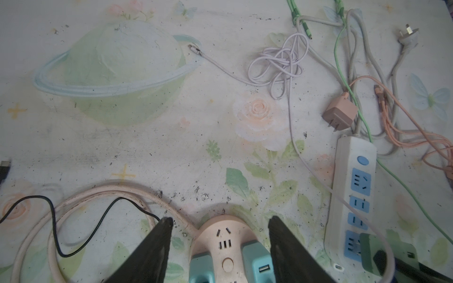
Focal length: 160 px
Question: Which way, leftward or rightward in the camera's view, must the round pink socket hub seen at (222, 234) be slid to knock into the brown two-pin adapter seen at (339, 114)?
Answer: Rightward.

Question: Measuring x from the photo's centre, increasing to the left, is the brown two-pin adapter seen at (339, 114)'s horizontal error negative or positive?
Answer: Negative.

